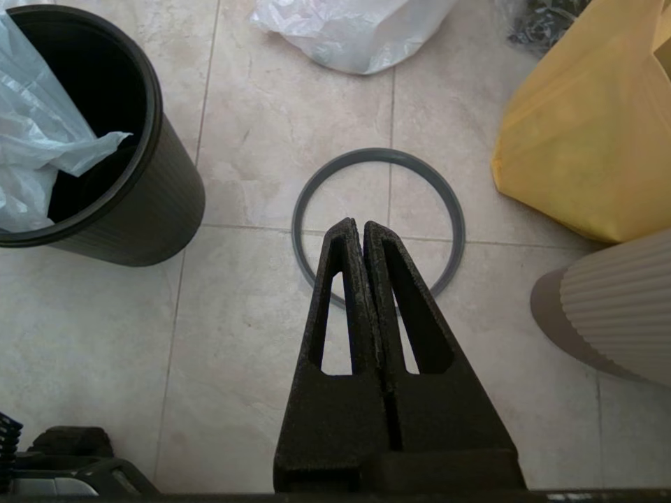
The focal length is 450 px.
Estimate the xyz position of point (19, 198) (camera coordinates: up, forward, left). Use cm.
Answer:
(5.8, 47.7, 34.4)

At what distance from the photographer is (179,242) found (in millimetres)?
637

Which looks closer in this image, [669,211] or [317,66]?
[669,211]

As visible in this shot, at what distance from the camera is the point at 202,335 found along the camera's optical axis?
0.640m

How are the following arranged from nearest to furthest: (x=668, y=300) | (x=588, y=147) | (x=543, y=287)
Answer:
(x=668, y=300) → (x=588, y=147) → (x=543, y=287)

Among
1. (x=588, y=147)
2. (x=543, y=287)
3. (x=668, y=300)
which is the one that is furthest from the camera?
(x=543, y=287)

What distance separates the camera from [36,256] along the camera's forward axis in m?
0.658

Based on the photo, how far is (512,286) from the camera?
2.148 ft

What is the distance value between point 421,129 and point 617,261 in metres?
0.338

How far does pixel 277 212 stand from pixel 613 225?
1.446ft

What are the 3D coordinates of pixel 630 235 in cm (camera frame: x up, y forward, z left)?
(1.9, 53.0, -34.5)

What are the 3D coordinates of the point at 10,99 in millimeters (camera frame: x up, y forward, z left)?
(165, 474, 353)

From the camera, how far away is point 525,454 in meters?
0.609

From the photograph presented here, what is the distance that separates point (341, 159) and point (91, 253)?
0.362 m

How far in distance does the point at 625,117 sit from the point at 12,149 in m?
0.655

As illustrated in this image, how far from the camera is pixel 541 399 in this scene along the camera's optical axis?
0.622m

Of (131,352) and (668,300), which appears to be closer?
(668,300)

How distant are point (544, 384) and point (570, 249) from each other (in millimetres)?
199

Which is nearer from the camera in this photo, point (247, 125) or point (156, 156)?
point (156, 156)

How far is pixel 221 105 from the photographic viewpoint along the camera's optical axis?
70.1cm

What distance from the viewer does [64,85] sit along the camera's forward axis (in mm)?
534

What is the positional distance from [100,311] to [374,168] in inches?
17.99

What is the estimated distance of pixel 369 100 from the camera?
0.704 metres
